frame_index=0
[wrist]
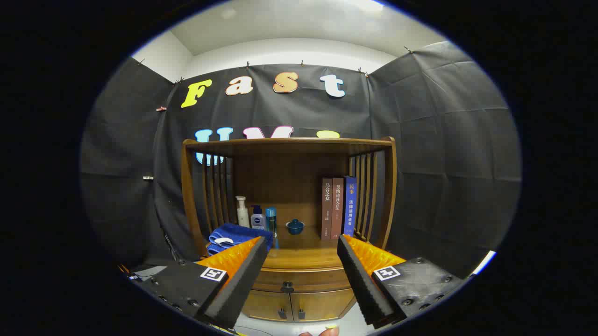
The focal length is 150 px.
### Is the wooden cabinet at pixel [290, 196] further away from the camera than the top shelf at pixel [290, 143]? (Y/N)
Y.

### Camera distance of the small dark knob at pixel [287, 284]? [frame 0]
0.325 metres.

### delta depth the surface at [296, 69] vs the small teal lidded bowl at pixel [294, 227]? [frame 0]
0.391 metres.

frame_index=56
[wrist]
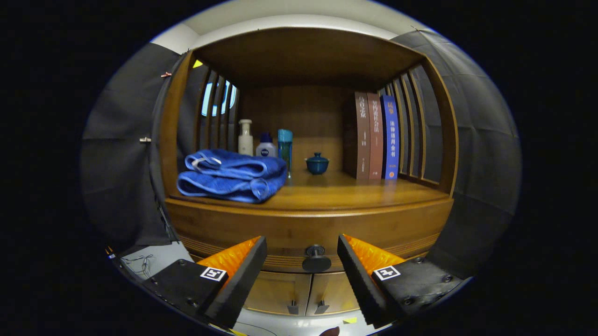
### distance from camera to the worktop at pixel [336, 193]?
0.260 metres.

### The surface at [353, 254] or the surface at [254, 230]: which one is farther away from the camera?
The surface at [254, 230].

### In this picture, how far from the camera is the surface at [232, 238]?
0.190 metres.

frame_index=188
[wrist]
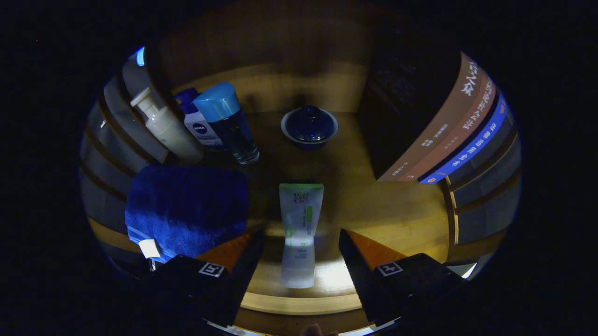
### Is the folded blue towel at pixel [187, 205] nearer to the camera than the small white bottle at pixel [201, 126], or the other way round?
The folded blue towel.

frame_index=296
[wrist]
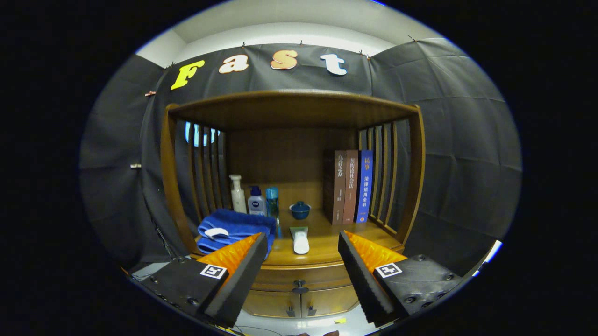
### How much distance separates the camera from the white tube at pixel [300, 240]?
0.358 metres.

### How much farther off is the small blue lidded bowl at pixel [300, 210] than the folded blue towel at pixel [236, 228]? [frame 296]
0.179 metres.

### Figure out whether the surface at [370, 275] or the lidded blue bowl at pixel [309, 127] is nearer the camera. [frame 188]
The surface at [370, 275].

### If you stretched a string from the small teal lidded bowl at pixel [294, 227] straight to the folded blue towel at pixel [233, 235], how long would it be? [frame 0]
0.244 metres.

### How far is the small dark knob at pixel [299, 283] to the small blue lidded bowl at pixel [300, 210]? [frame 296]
0.281 metres.

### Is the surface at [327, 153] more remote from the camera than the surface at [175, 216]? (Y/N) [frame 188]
Y.

